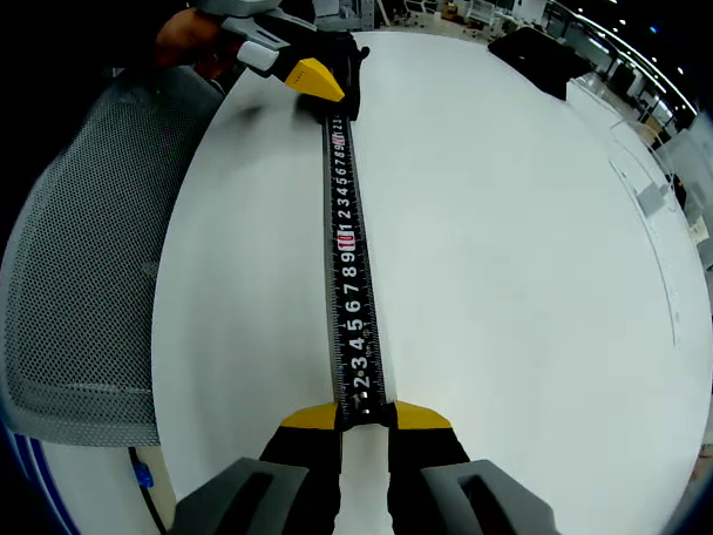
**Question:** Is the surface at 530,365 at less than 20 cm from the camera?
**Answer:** Yes

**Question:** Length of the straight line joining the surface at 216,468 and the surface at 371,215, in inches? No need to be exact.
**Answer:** Looks like 8 in.

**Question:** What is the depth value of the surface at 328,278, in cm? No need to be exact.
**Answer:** 13 cm.

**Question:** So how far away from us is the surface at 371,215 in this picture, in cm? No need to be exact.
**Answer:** 16 cm.

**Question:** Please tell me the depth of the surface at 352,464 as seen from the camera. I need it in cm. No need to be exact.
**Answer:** Close to 10 cm.

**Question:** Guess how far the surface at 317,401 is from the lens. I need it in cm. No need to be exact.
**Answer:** Roughly 12 cm from the viewpoint.

